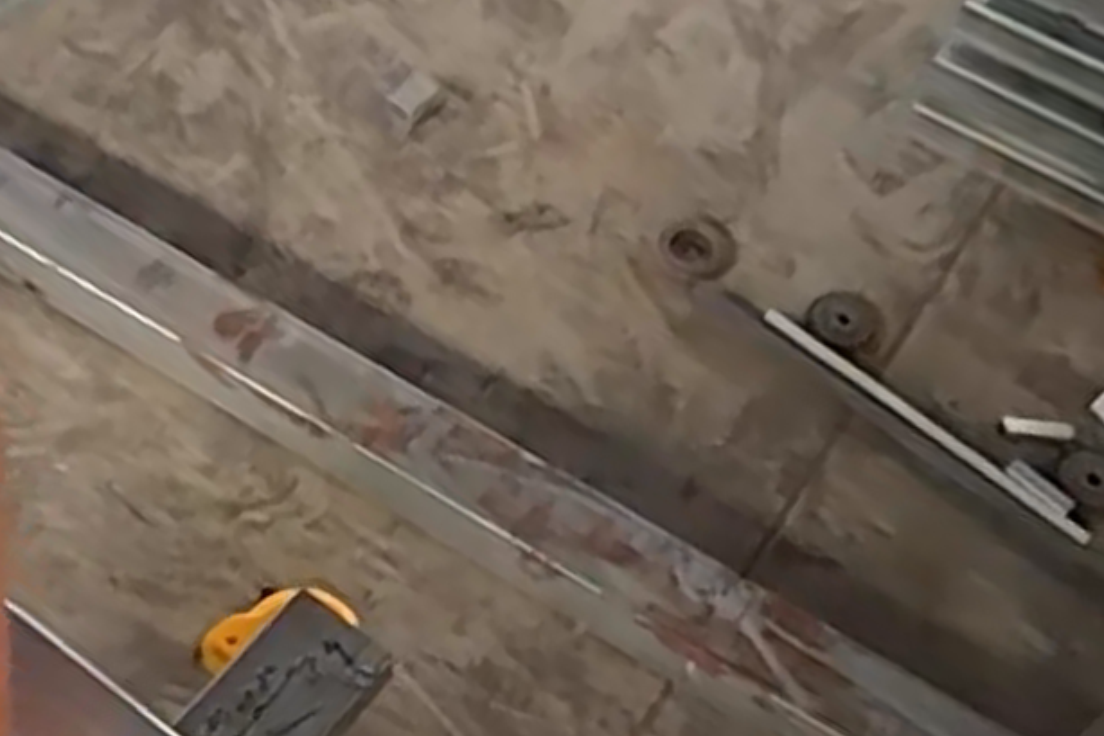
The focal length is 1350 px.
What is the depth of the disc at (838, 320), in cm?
163.3
